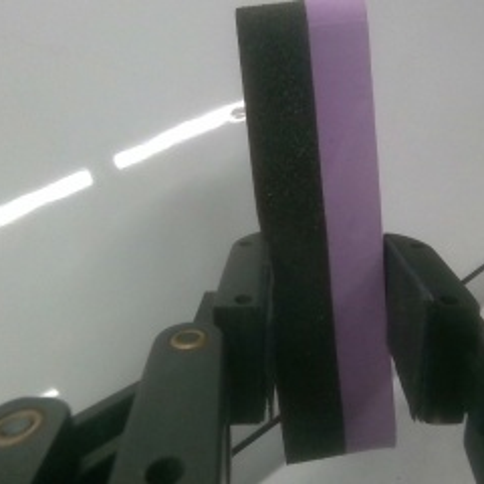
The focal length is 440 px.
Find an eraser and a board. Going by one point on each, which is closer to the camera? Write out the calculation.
Eraser: pixel (327, 232), depth: about 9.2 cm
Board: pixel (61, 152), depth: about 16.4 cm
Depths: 9.2 < 16.4
Closer: eraser
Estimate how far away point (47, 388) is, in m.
0.154
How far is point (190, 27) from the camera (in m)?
0.191
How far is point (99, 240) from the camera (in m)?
0.166
